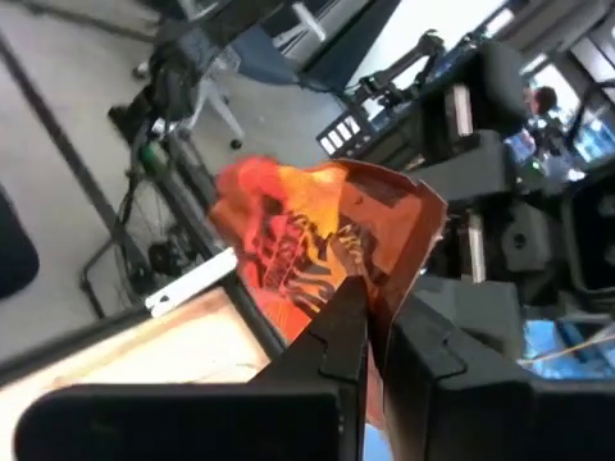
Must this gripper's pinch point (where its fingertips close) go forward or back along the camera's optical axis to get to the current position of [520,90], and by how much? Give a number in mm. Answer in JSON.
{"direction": "forward", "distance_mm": 75}

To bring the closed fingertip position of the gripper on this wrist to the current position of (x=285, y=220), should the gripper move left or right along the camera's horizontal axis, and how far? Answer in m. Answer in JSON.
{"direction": "left", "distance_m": 0.024}

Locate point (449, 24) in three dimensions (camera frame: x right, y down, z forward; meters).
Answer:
(1.138, -1.652, 3.247)

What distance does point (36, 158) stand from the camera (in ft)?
4.915

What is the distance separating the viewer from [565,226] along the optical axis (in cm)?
16.2

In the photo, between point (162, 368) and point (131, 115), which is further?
point (131, 115)

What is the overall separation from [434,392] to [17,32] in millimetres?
2282

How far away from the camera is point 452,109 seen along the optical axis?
0.652 feet

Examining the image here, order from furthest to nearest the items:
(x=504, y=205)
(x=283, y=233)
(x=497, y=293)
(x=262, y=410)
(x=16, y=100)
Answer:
1. (x=16, y=100)
2. (x=504, y=205)
3. (x=497, y=293)
4. (x=283, y=233)
5. (x=262, y=410)

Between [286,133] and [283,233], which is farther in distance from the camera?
[286,133]

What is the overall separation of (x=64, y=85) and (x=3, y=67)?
219 millimetres

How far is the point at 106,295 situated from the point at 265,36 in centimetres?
175.3

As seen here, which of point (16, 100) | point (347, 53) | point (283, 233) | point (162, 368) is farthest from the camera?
point (347, 53)

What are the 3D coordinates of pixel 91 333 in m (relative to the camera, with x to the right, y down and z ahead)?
(-0.194, 0.093, 0.390)

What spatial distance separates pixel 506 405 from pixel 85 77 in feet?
7.449

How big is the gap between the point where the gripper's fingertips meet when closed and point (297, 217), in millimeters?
32

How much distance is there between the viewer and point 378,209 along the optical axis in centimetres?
10.1

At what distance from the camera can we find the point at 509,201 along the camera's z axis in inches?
6.72

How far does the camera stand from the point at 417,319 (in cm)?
7.7

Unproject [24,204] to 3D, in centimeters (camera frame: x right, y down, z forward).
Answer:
(-88.8, -8.3, 136.6)

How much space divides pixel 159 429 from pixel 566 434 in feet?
0.110

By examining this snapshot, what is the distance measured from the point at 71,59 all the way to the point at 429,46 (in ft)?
5.210

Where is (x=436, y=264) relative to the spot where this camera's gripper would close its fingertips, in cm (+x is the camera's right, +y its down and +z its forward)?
(4.3, -0.2, 8.4)

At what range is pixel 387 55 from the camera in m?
3.473

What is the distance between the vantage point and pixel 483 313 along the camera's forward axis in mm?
146

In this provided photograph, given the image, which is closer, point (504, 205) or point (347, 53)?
point (504, 205)

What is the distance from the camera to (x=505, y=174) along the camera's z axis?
0.163m
